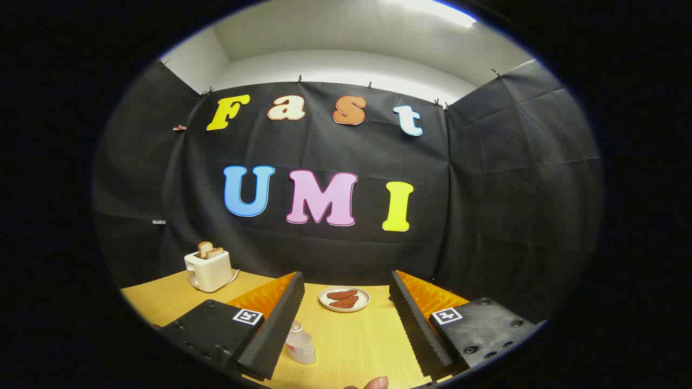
i need the depth for pixel column 379, row 85 Answer: ~41.9 inches
i need the depth for the white plate at pixel column 344, row 299 Answer: ~23.8 inches
i need the depth for the white toaster at pixel column 208, row 269 Answer: ~18.1 inches
i need the depth for pixel column 252, row 86 Answer: ~34.9 inches
i need the depth for pixel column 332, row 215 Answer: ~34.7 inches
i need the depth for pixel column 444, row 149 Answer: ~39.7 inches
Roughly how far is the white toaster at pixel column 208, row 269 from pixel column 368, row 83 in the actual scene? Answer: ~62.9 inches
Give me the depth of pixel column 368, row 83. Answer: ~41.6 inches
